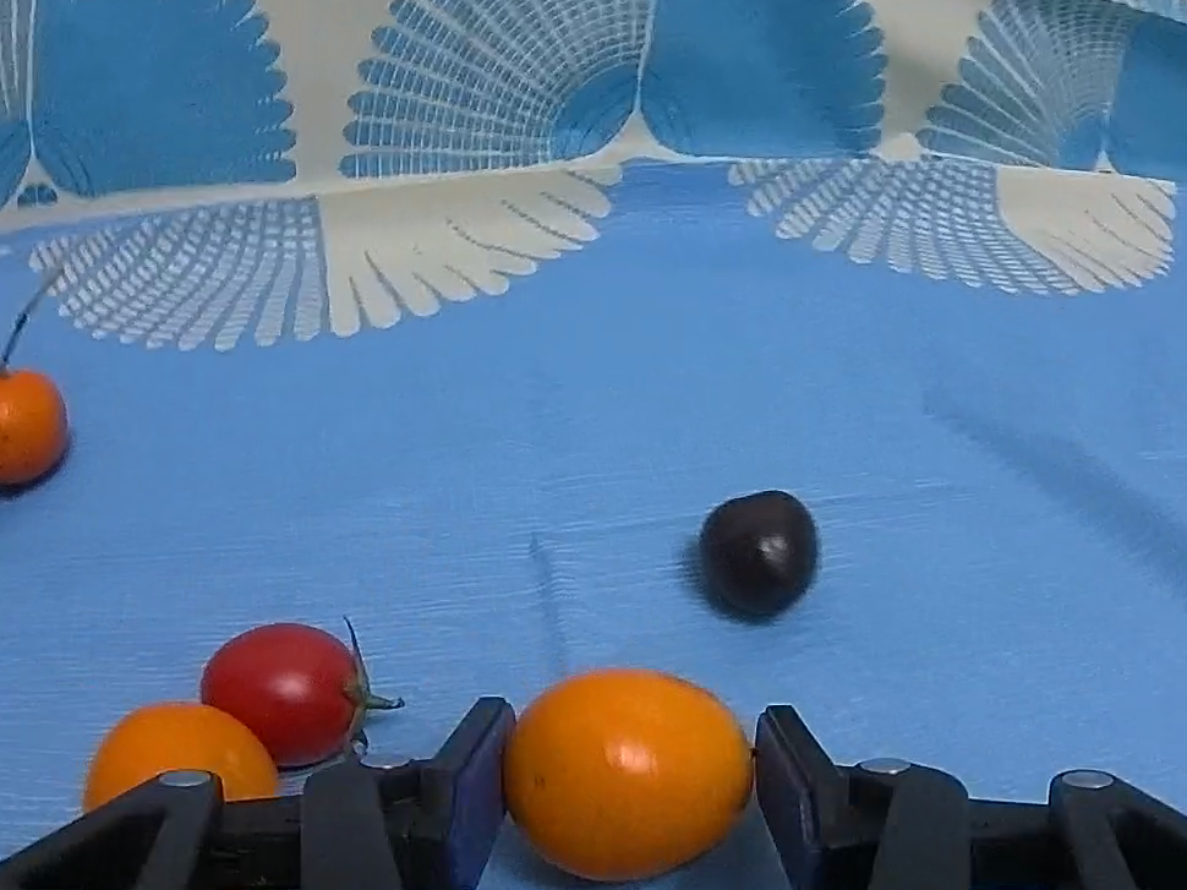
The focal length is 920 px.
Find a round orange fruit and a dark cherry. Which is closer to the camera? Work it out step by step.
Round orange fruit: pixel (629, 769), depth ≈ 12.1 cm
Dark cherry: pixel (758, 542), depth ≈ 19.7 cm
Depths: 12.1 < 19.7
Answer: round orange fruit
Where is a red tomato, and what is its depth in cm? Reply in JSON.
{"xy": [289, 681], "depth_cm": 16.3}
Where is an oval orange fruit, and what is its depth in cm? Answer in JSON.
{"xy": [10, 415], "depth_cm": 21.6}
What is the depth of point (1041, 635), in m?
0.196
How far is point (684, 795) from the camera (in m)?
0.122
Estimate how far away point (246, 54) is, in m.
0.358
